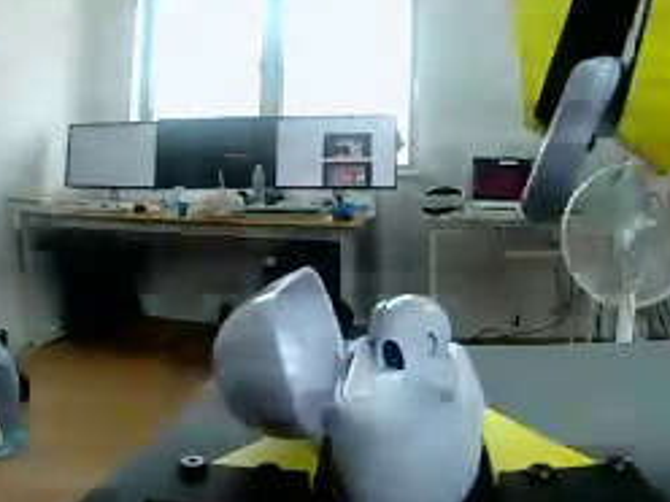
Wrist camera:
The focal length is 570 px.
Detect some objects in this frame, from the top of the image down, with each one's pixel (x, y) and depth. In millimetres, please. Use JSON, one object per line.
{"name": "computer monitor", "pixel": [190, 152], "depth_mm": 2592}
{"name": "computer monitor", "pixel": [312, 152], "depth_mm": 2587}
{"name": "computer monitor", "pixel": [98, 155], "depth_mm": 2598}
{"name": "computer monitor", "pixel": [495, 179], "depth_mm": 2701}
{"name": "wooden desk", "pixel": [31, 214], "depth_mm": 2286}

